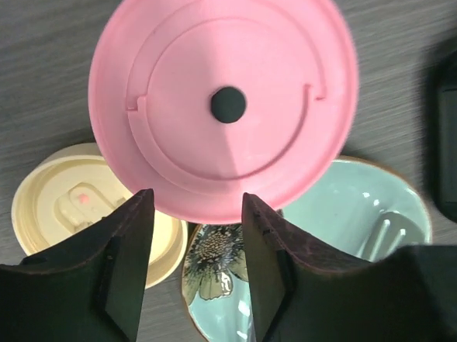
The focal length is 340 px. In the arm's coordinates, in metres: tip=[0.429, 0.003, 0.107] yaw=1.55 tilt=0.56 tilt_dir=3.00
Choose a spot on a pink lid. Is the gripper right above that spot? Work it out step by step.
Pink lid: pixel (237, 31)
Going straight down, the gripper lands at: (194, 183)
Offset right in the picture ≈ 0.018 m
Offset up in the picture ≈ 0.070 m
Picture right, in the arm's axes = (cos(yaw), sin(yaw)) = (cos(1.55), sin(1.55)) = (0.021, 1.000)
Picture up, in the arm's axes = (-sin(yaw), cos(yaw)) = (-1.000, 0.021)
Move = offset right × picture right + offset up × picture up = 0.018 × (0.021, 1.000) + 0.070 × (-1.000, 0.021) = (-0.070, 0.019) m
Goal = tip + move = (0.429, 0.003) + (-0.070, 0.019) = (0.359, 0.022) m
Length of the move = √((-0.070)² + 0.019²) = 0.073 m
Lined up (within 0.02 m)? 0.073 ≥ 0.02, so no
